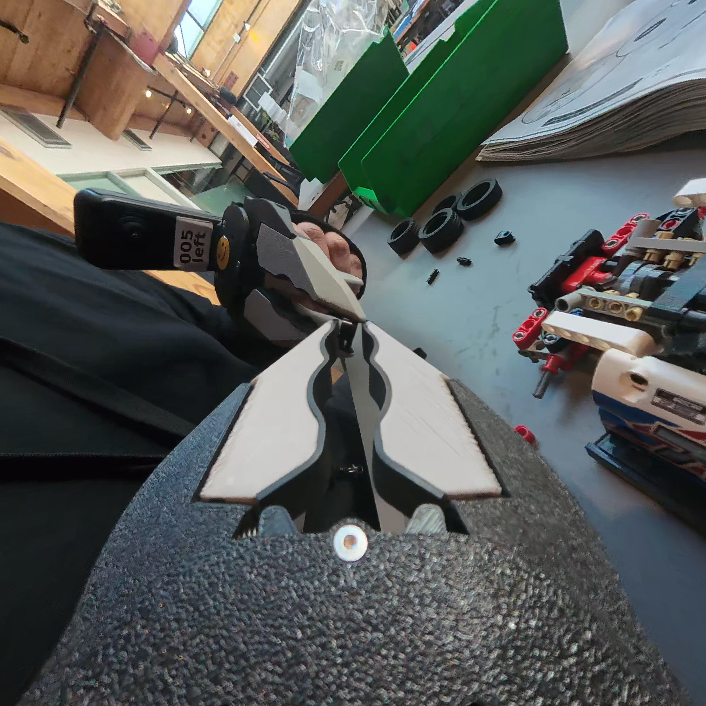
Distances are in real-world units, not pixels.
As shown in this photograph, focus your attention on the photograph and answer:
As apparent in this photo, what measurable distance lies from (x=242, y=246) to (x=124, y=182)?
4714mm

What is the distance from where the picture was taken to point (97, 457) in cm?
18.1

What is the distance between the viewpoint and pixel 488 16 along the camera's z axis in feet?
1.052

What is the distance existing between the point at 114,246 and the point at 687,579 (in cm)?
29.7

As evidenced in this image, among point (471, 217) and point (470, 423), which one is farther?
point (471, 217)

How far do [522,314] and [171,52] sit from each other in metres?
6.495

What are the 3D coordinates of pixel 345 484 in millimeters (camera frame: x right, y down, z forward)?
(-6, 108, 243)

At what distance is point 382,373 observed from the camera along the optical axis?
0.100 m

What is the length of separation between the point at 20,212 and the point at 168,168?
4944 millimetres

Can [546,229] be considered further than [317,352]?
Yes

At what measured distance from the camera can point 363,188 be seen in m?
0.521

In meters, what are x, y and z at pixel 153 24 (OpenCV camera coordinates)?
(-2.415, -3.982, 3.586)

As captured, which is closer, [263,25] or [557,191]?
[557,191]

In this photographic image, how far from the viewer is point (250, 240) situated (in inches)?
7.95

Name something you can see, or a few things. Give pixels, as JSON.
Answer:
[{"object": "car model", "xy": [626, 328]}]

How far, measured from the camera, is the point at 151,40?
3648 mm

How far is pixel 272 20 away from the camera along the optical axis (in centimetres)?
491.4

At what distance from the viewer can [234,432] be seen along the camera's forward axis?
0.253 ft
